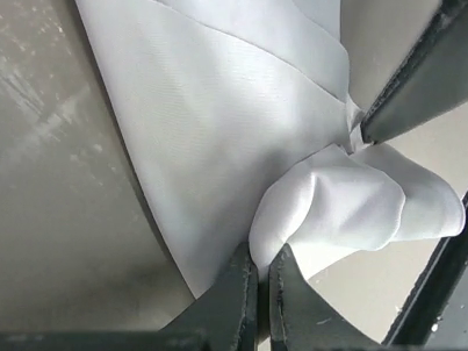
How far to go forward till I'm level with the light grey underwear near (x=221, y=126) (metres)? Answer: Approximately 0.020 metres
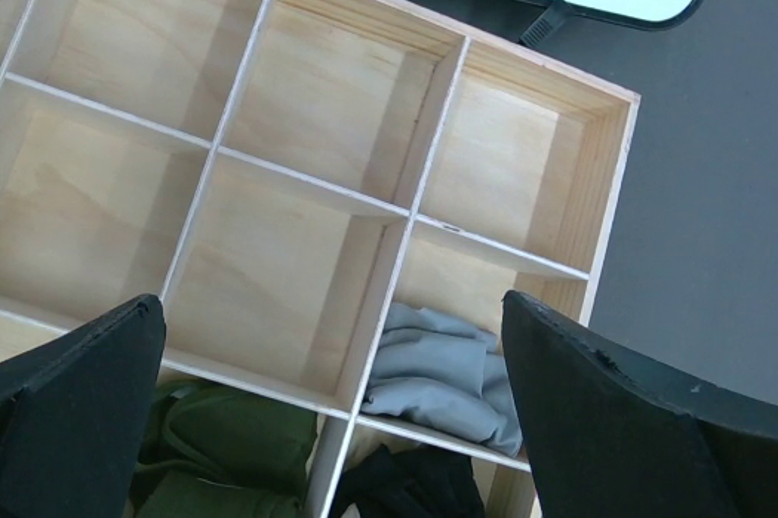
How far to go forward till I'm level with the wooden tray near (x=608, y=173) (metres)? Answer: Approximately 0.162 metres
